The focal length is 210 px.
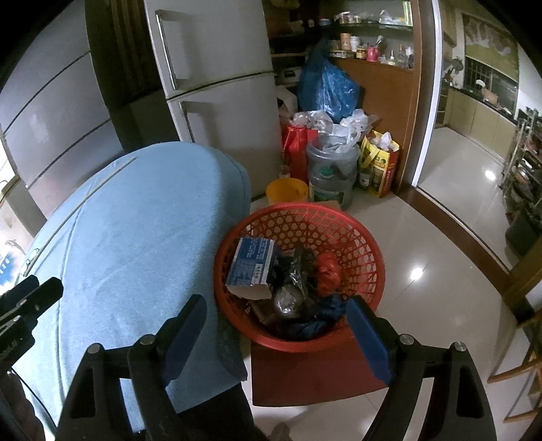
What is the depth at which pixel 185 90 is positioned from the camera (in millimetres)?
648

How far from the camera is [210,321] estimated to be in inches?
8.93

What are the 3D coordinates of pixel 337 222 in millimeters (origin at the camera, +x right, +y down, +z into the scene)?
(109, -27, 345)

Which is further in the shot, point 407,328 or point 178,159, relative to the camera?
point 407,328

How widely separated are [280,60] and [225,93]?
684mm

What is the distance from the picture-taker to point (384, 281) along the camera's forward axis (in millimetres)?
247

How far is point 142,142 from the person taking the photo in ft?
3.877

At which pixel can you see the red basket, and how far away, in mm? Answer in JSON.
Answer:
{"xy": [368, 251], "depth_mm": 299}

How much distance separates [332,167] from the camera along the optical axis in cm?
90.1

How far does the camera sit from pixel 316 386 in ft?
0.894

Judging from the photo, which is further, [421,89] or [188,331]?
[421,89]

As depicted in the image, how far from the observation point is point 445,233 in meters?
0.927

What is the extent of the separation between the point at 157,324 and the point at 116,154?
832mm

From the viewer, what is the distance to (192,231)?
0.272 metres

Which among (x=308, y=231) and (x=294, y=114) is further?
(x=294, y=114)

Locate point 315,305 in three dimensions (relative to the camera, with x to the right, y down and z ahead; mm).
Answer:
(54, 87, 259)

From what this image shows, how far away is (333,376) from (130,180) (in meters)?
0.613

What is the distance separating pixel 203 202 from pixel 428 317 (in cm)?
93.9
